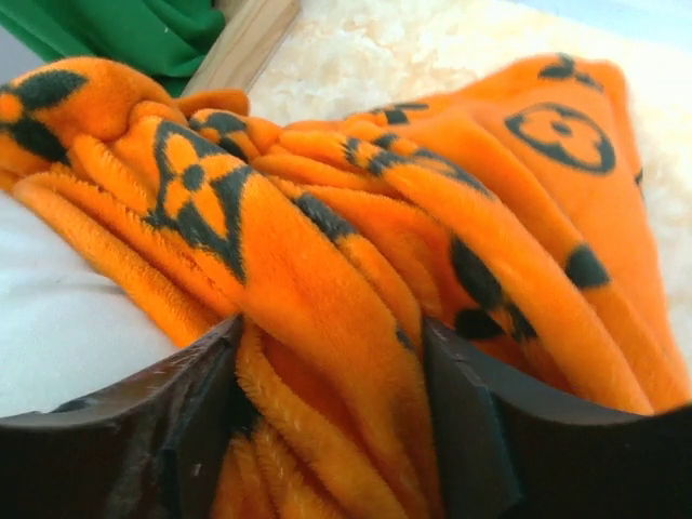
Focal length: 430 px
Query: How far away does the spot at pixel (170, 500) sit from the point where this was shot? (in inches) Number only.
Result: 3.1
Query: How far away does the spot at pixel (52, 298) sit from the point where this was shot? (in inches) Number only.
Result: 5.0
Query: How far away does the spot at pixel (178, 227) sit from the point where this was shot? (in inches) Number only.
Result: 5.3
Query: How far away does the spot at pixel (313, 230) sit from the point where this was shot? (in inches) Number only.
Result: 4.8
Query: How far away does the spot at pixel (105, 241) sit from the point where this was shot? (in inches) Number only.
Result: 5.4
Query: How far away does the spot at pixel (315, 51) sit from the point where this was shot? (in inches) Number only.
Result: 15.8
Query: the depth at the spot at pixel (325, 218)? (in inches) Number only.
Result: 5.0
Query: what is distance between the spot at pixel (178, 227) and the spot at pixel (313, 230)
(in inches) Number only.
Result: 1.8
